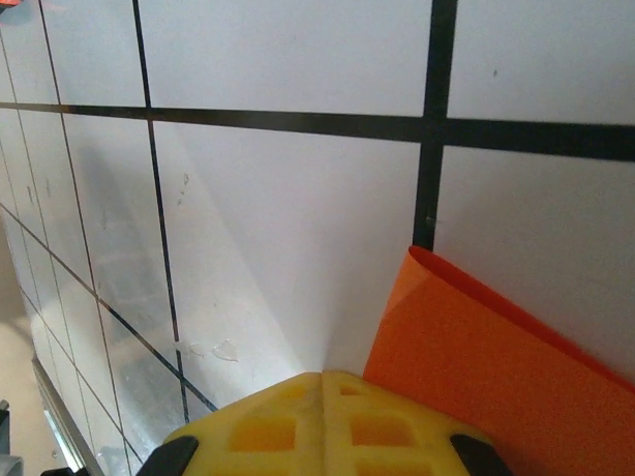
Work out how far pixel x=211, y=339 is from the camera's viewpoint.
About 13 centimeters.
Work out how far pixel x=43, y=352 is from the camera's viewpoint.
About 45 centimeters.
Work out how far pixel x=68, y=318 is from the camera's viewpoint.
About 30 centimeters.
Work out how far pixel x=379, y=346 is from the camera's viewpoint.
About 8 centimeters.
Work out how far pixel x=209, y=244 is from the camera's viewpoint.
About 12 centimeters.
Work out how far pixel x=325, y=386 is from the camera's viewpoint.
About 8 centimeters.
